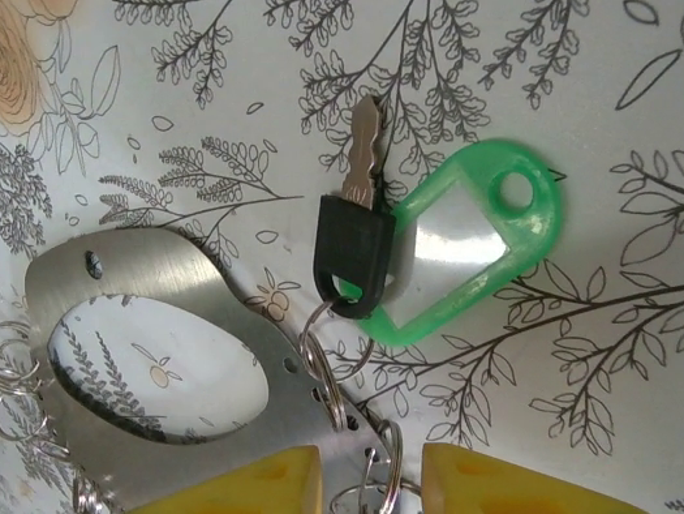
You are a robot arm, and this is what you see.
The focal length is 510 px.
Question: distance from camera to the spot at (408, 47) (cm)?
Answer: Roughly 8.2 cm.

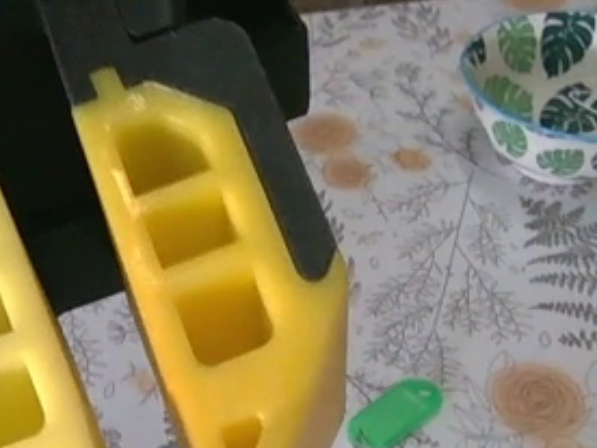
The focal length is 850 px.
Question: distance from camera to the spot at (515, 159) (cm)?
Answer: Roughly 47.3 cm.

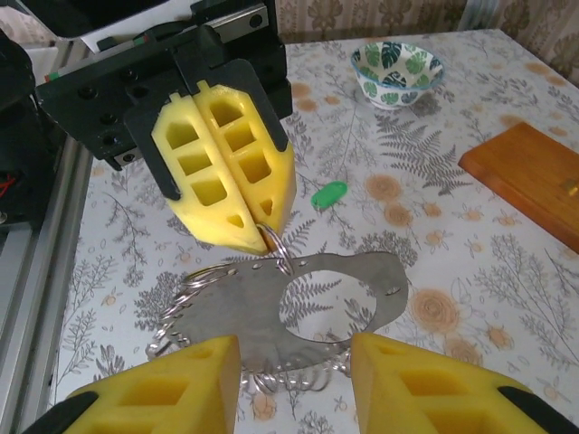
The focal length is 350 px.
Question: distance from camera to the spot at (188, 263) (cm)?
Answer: Roughly 32.8 cm.

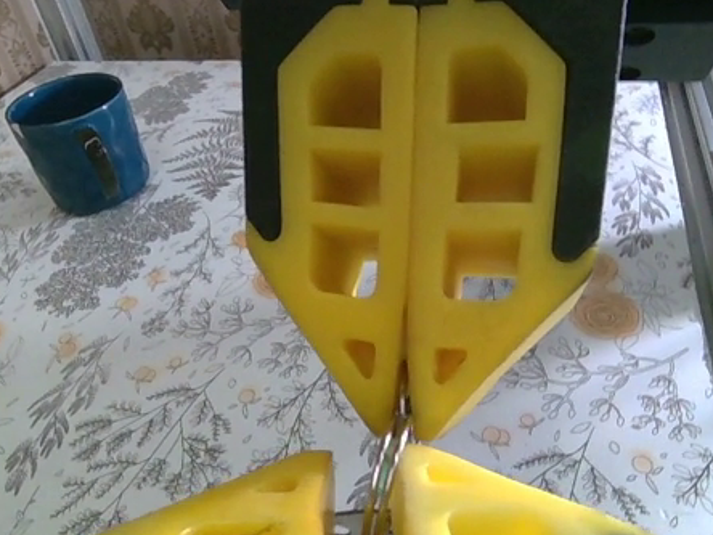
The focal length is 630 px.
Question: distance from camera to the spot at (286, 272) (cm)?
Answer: Roughly 9.4 cm.

